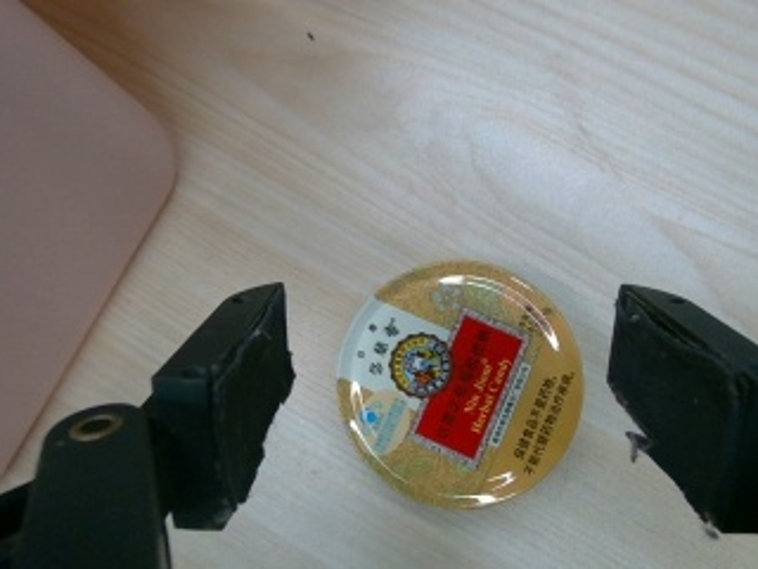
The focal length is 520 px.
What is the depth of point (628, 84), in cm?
17.4
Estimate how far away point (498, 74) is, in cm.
17.7
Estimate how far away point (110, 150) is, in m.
0.152
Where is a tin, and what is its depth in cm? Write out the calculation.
Pixel: (460, 385)
Endpoints: (460, 261), (460, 506)
Span in the image = 506 - 261 = 245 px
True span ≈ 6.8 cm
Depth = focal length · true span / span in the image = 520 · 6.8 / 245 = 14.4 cm
